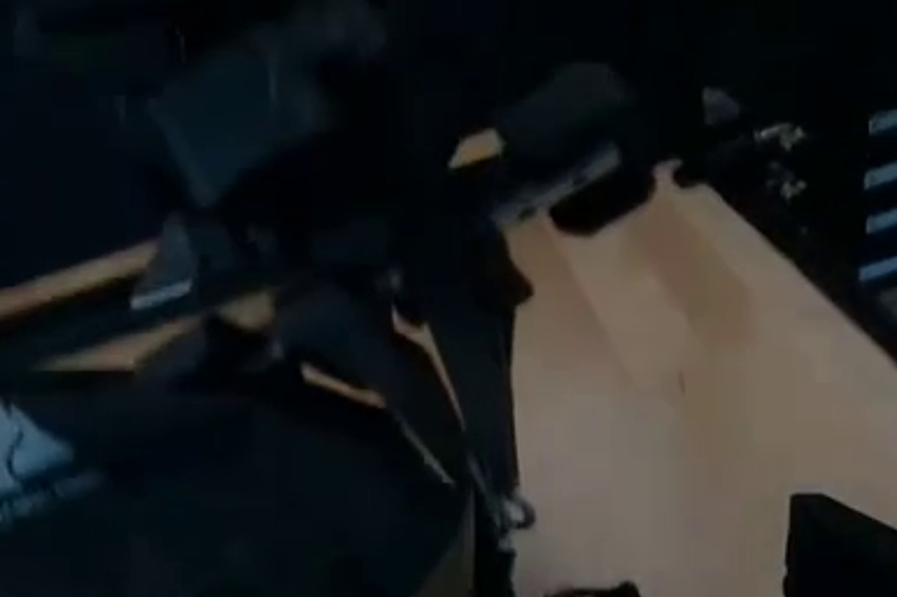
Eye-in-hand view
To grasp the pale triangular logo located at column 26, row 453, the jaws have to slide left.
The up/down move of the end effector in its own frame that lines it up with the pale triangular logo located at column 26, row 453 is 0.053 m down.
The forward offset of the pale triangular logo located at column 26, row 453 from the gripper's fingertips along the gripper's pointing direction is 0.135 m.
